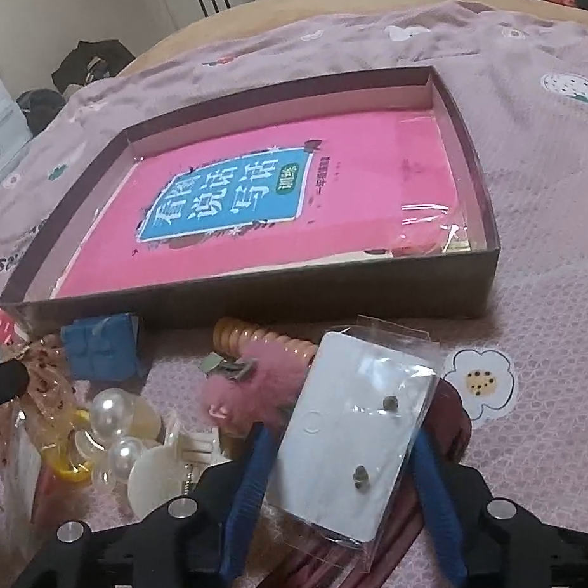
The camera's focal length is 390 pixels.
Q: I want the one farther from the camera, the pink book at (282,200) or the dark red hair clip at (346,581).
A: the pink book
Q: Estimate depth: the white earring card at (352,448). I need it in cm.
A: 12 centimeters
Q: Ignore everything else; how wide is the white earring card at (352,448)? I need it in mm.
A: 39 millimeters
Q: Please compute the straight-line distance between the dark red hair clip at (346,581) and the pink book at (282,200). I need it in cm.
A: 21 centimeters
